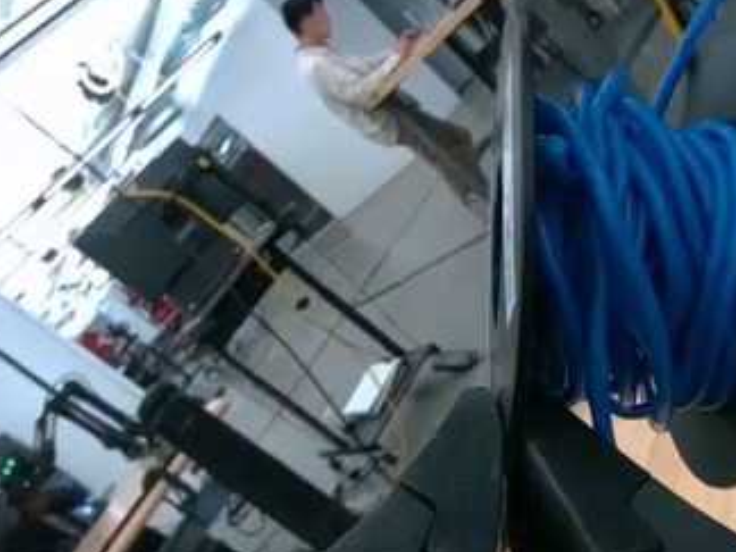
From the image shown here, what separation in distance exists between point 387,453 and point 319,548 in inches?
39.92

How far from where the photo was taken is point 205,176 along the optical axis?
2786 millimetres

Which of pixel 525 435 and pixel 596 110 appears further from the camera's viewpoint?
pixel 596 110

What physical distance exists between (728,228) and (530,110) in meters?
0.037

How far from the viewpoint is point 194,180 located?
2.768 meters

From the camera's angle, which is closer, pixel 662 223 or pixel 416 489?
pixel 416 489

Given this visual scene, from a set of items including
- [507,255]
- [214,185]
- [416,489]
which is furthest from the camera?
[214,185]

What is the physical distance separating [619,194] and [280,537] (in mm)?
2832

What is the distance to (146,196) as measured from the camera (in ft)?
9.119

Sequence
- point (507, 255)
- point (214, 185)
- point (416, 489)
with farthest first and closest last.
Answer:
point (214, 185), point (507, 255), point (416, 489)

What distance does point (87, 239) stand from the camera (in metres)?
2.712

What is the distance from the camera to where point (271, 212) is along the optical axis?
2877mm

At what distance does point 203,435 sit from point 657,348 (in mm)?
1903

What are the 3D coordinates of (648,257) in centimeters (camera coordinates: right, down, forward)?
(4.2, -0.3, 10.7)

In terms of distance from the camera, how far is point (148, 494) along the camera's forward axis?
2.315 metres

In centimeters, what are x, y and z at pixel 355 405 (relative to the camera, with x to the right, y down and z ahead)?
(-4.6, 55.8, 318.2)

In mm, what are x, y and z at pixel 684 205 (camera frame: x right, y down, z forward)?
(48, -11, 107)

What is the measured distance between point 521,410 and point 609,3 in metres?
3.411

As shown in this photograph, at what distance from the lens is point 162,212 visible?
9.153 feet

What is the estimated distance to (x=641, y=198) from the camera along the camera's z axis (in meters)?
0.108

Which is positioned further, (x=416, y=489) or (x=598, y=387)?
(x=598, y=387)

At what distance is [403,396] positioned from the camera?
3082 millimetres

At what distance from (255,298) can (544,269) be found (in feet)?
9.302
